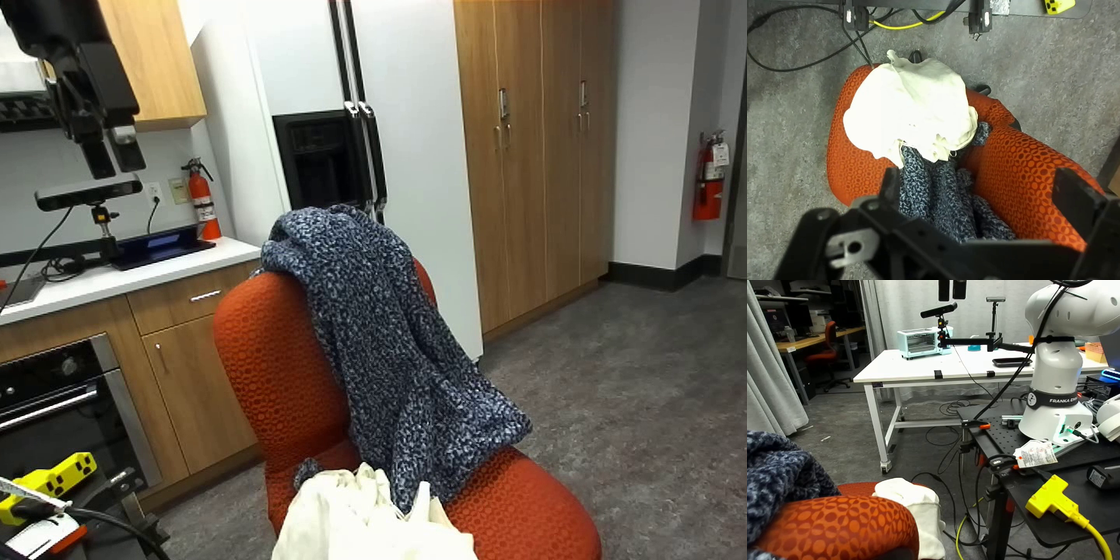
Operator: Where along the depth axis is the seat seen at column 853, row 167, counting from the camera? (Unit: cm)
Robot: Around 90.9 cm.
Operator: Give an estimate of the distance between pixel column 757, row 125 and the seat seen at column 853, row 167. (Unit: cm)
Robot: The distance is about 79.6 cm.
Operator: Pixel column 778, row 17 is further than pixel column 948, row 137 by how much? (Unit: cm)
Robot: About 42.8 cm.
Operator: In this picture, how far from the camera is the cloth seen at column 937, row 194? (Unit: cm)
Robot: I'd say 79.5 cm.
